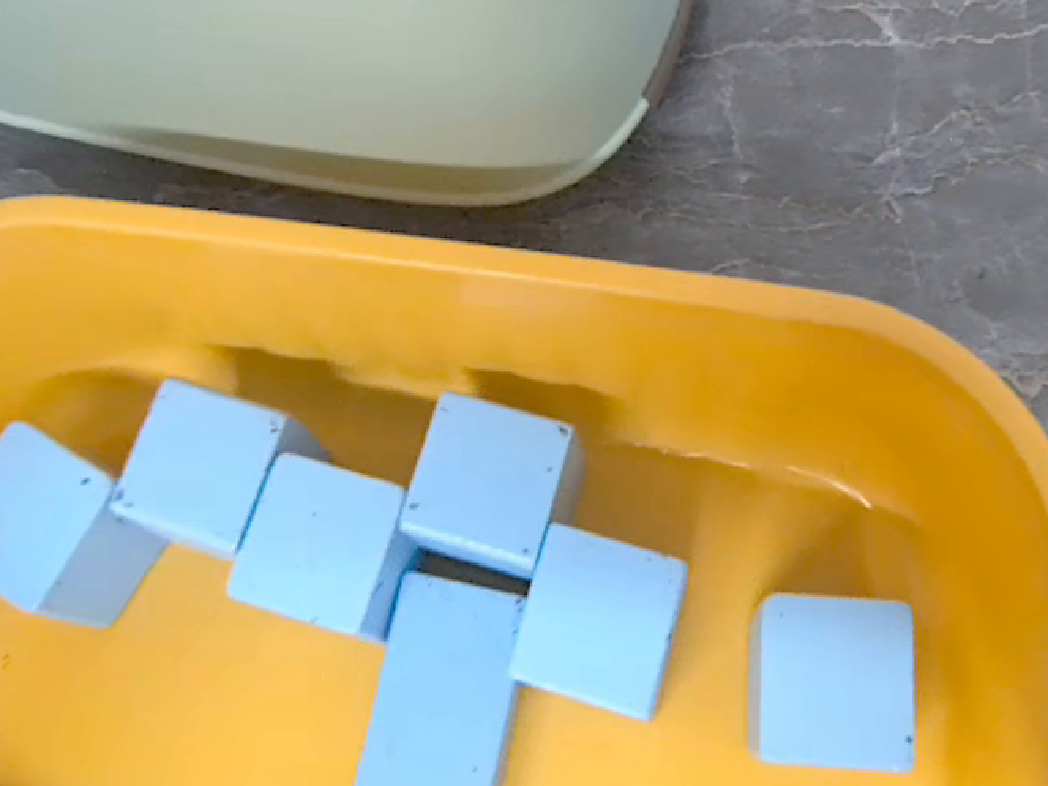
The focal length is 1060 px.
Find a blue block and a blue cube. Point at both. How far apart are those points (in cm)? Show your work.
Blue block: pixel (445, 690), depth ≈ 22.3 cm
Blue cube: pixel (35, 538), depth ≈ 22.3 cm
Offset across the image ≈ 9.1 cm
Depth offset = 22.3 - 22.3 = 0.0 cm
Distance = √(offset across the image² + depth offset²) = √(9.1² + 0.0²) = 9.1 cm
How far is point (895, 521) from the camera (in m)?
0.24
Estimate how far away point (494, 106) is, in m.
0.22
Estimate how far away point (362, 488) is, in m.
0.22
